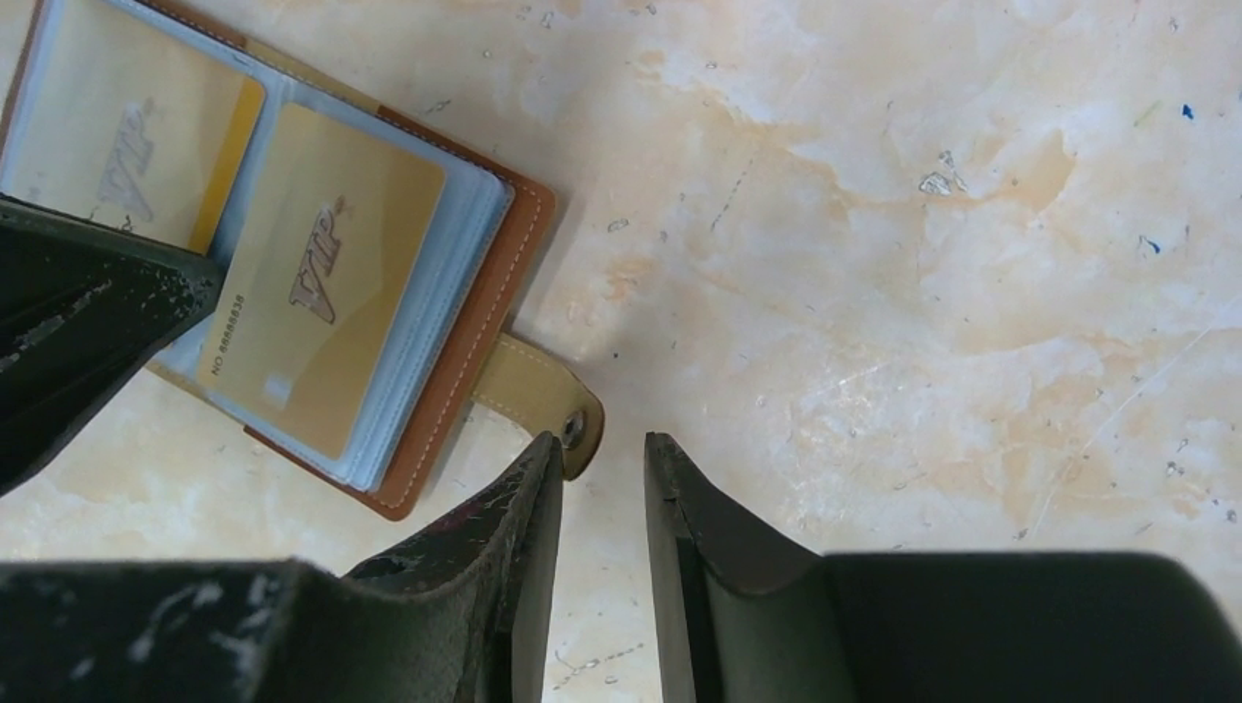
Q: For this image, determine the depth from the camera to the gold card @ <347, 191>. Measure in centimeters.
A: Approximately 16.8cm.
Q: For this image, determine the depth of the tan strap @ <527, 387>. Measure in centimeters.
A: Approximately 18.1cm.
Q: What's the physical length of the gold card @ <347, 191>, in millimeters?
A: Approximately 84mm.
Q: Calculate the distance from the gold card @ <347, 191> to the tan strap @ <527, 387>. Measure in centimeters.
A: Approximately 7.1cm.
